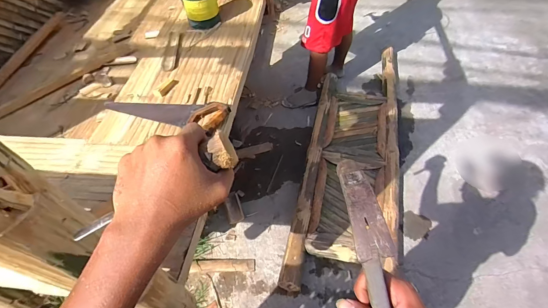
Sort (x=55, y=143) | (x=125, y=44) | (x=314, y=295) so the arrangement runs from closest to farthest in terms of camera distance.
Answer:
(x=55, y=143), (x=314, y=295), (x=125, y=44)

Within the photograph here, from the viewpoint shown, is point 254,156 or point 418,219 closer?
point 418,219

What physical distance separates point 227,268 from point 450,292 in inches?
40.64

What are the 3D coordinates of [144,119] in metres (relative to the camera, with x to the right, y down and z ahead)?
(-0.481, -0.129, 1.094)

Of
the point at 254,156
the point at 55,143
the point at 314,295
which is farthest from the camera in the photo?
the point at 254,156

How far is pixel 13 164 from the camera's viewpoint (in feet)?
1.00

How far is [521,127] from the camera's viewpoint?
6.221ft

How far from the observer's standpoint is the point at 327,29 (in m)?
1.73

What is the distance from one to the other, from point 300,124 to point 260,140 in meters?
0.30

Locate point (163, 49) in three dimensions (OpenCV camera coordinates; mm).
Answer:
(-510, -484, 1365)

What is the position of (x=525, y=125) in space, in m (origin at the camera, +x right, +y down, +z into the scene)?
(1.617, -0.181, 1.896)

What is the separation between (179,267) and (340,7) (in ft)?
5.12

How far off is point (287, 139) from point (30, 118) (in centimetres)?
161.9

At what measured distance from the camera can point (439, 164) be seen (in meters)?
1.74

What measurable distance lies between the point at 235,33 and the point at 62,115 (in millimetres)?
1281

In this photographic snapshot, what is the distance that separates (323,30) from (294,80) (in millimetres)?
594

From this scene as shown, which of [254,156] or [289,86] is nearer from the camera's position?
[254,156]

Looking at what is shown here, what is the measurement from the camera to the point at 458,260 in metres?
1.41

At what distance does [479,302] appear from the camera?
4.246 feet

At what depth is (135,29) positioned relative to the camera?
8.103ft

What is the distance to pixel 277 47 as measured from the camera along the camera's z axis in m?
2.67

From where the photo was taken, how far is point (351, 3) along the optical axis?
5.562 ft

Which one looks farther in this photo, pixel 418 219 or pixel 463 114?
pixel 463 114
